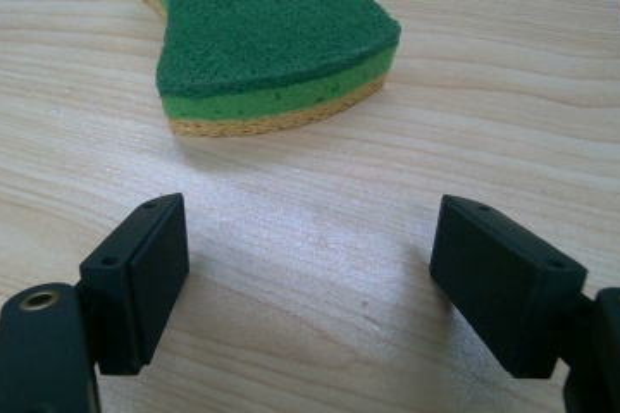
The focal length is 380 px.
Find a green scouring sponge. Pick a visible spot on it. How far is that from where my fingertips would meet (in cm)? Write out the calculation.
Where the fingertips would meet: at (308, 228), depth ≈ 11.2 cm
Green scouring sponge: at (272, 64), depth ≈ 11.1 cm
Ahead = object depth - fingertip depth = 11.1 - 11.2 = -0.1 cm
Right of the fingertips ≈ -1.0 cm
Down from the fingertips ≈ -4.9 cm
Distance = √(ahead² + right² + down²) = √((-0.1)² + (-1.0)² + (-4.9)²) = 5.0 cm
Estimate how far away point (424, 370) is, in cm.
9.6
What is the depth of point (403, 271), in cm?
10.9
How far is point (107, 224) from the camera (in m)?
0.115
